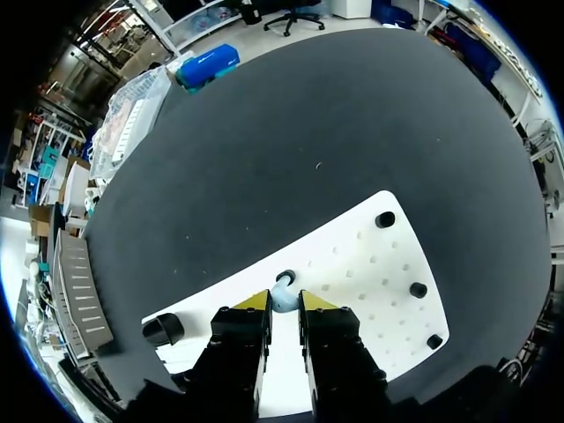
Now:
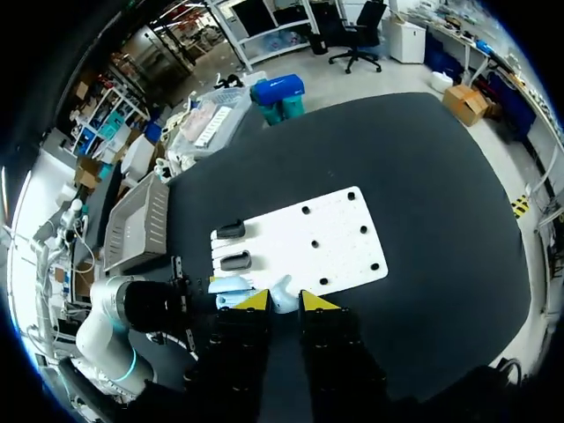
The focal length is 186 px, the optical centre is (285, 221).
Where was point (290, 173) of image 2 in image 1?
[230, 183]
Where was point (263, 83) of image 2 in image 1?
[189, 62]
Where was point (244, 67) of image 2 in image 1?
[173, 56]
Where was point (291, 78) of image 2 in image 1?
[222, 49]
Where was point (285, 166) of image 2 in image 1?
[218, 170]
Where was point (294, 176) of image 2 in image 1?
[241, 189]
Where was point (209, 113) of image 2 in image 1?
[126, 114]
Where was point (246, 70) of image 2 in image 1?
[174, 58]
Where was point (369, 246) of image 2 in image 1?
[426, 313]
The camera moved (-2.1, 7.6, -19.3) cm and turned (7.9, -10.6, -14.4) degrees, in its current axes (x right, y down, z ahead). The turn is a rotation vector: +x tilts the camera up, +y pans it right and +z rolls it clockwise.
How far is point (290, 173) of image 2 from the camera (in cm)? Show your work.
Match in image 1: (230, 183)
Lens distortion: small
With the camera's turn undone = (230, 183) rotated by (-7.9, 10.6, 14.4) degrees = (274, 202)
Disparity in y = 202 - 173 = 29 px
Pixels from centre = 202 - 221 = -19 px
Depth = (focal length * move down - pixels from centre * move ahead) / disparity = (186 * 7.6 - (-19) * (-19.3)) / 29 = (1413.6 - 366.7) / 29 = 1046.9 / 29 = 36.1 cm
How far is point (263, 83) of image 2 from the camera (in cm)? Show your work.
Match in image 1: (189, 62)
Lens distortion: too large to triangulate
Estimated depth ~ 107.7 cm
